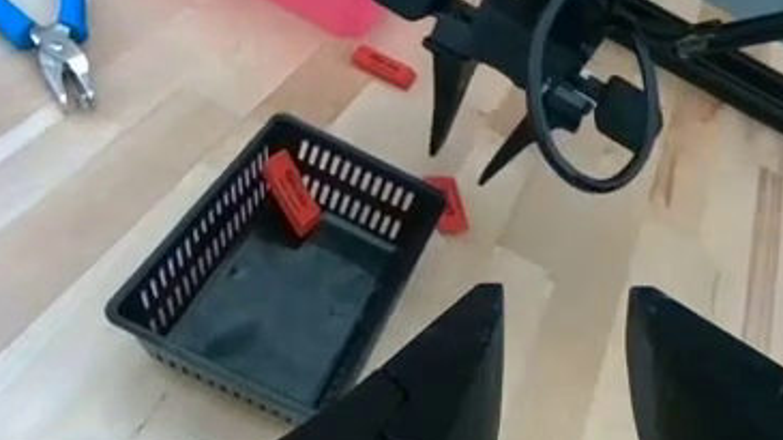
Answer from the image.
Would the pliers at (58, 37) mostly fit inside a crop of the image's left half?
yes
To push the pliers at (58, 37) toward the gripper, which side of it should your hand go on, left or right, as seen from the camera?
left
